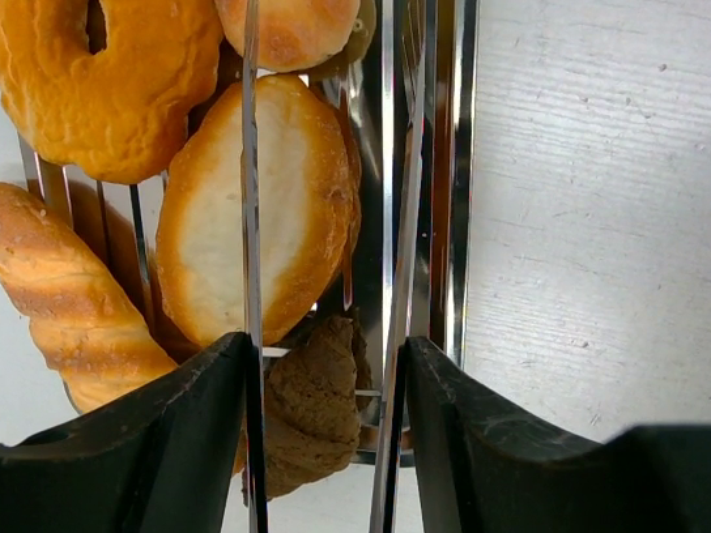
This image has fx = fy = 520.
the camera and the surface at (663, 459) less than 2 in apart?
Yep.
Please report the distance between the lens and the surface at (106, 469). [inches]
Looks like 2.4 in.
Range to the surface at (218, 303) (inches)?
Maybe 9.7 in.
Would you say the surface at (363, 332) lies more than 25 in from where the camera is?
Nope.
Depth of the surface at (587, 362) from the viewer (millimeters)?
About 275 mm from the camera.
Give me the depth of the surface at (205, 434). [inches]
Somewhere near 4.1 in.
